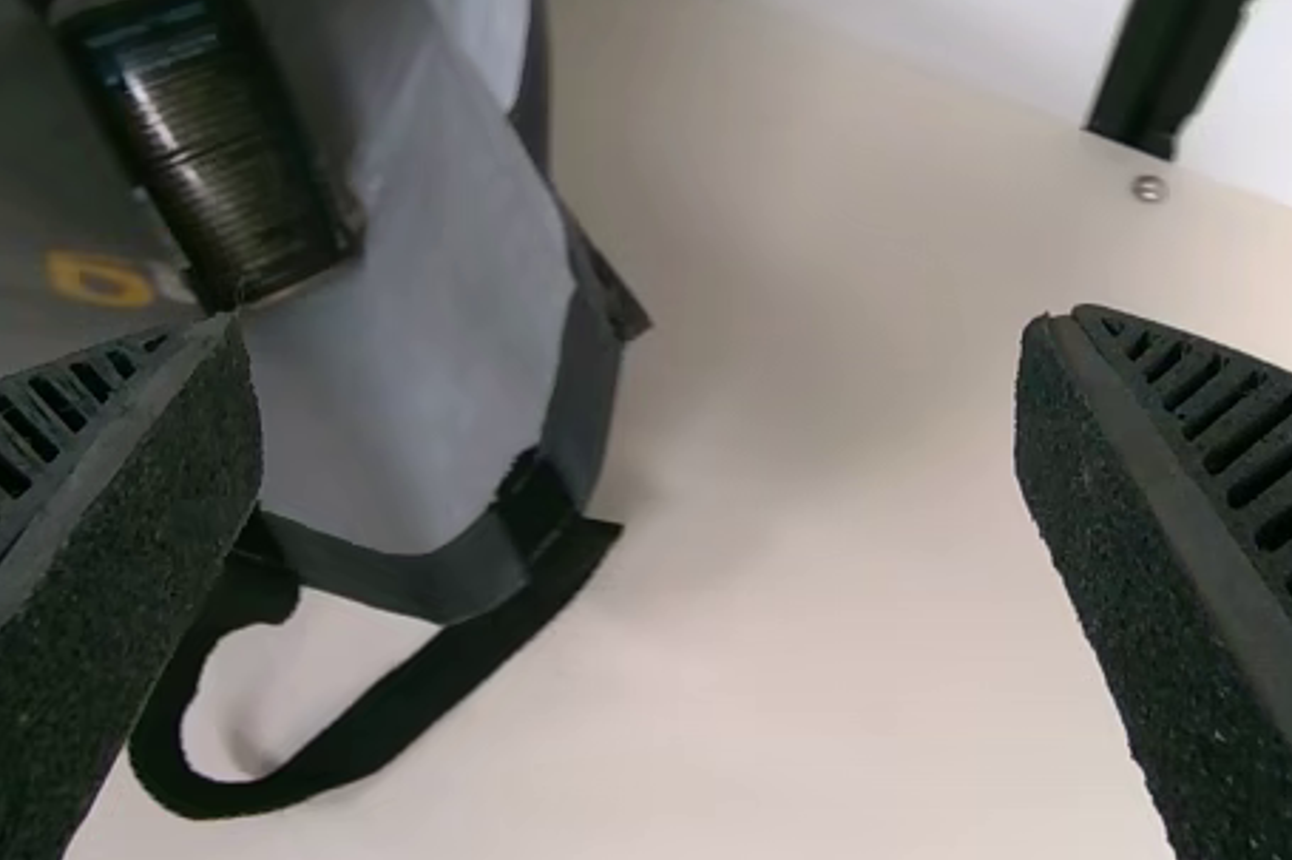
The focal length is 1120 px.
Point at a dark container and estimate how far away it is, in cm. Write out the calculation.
Location: (211, 149)
Edges: (133, 176), (293, 102)
Size in pixels = √((293 - 133)² + (176 - 102)²) = 176 px
Real size ≈ 6.0 cm
Distance from the camera = focal length × real size / size in pixels = 1120 × 6.0 / 176 = 38.2 cm
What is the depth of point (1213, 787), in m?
0.072
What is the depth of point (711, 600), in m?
0.383
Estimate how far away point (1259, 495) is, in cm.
8.5
